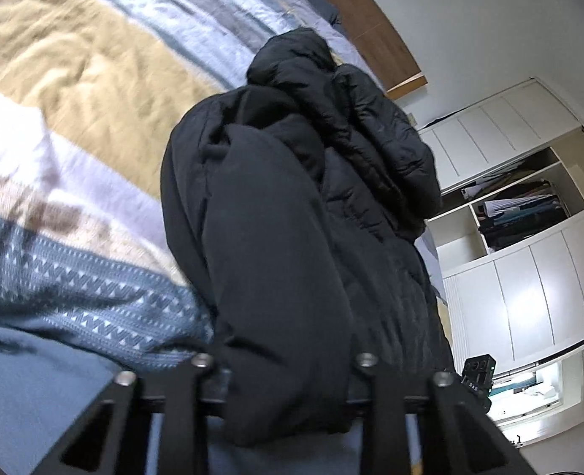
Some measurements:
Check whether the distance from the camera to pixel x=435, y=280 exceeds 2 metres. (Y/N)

N

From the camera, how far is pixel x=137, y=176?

about 0.15 metres

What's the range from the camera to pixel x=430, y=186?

about 0.34 metres

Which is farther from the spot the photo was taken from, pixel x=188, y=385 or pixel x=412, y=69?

pixel x=412, y=69

